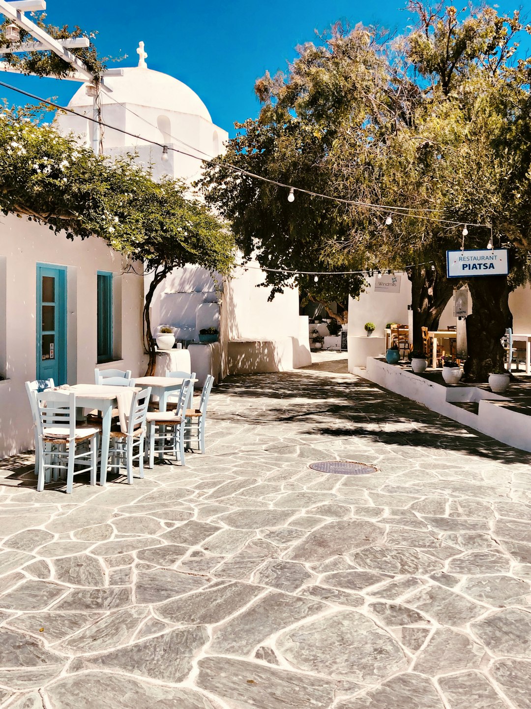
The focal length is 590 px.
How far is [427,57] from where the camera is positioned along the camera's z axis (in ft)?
46.8

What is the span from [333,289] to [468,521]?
1299 centimetres

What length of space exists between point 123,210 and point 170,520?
4.28 meters

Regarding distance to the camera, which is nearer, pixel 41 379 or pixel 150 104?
pixel 41 379

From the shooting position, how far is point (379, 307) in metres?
23.9

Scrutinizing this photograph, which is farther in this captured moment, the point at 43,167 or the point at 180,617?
the point at 43,167

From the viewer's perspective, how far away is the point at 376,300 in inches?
942

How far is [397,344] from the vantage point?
19.2 m

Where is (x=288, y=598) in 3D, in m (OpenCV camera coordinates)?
(0.15, 1.58, 3.80)

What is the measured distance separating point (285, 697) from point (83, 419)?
17.9 feet

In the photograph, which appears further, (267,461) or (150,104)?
(150,104)

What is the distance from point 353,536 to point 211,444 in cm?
424

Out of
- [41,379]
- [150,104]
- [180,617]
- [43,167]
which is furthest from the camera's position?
[150,104]

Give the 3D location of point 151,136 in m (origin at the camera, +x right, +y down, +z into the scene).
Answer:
(-4.10, -7.81, 21.00)

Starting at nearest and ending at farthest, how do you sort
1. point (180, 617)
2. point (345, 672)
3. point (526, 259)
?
point (345, 672) → point (180, 617) → point (526, 259)

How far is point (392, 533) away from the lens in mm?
4984

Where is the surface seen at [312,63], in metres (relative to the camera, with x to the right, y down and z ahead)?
(1.21, -7.51, 15.11)

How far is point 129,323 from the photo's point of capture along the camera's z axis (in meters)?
11.2

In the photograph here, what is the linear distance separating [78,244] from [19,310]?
180 centimetres

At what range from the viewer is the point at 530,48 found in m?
10.3

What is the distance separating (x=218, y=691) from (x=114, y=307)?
878 centimetres

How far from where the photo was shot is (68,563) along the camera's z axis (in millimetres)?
4273

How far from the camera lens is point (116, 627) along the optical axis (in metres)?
3.40
